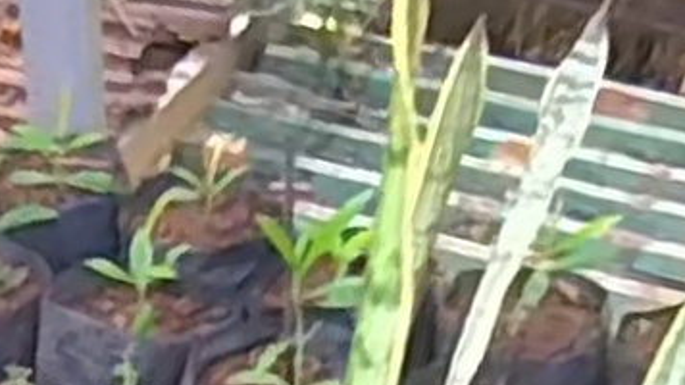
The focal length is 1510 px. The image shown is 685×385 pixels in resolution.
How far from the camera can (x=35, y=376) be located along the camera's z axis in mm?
1206

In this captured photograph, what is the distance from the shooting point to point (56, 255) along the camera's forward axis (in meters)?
1.29

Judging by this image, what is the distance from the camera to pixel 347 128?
68.73 inches

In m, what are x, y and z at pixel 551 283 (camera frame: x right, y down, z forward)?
(0.173, 0.076, 1.255)

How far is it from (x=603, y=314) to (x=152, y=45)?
0.92 m

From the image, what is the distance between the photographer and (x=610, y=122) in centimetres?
187.1

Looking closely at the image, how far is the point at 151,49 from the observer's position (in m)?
1.97

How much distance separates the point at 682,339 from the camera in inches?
33.16

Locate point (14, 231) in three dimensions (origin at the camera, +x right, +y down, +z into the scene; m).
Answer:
(-0.285, 0.034, 1.297)

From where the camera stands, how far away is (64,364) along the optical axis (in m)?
1.20

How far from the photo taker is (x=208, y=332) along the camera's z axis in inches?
47.80

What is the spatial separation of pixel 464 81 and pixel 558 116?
0.189 feet

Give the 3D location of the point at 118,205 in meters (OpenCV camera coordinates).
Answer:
(-0.198, 0.011, 1.327)

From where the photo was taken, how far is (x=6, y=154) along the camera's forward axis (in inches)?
53.79
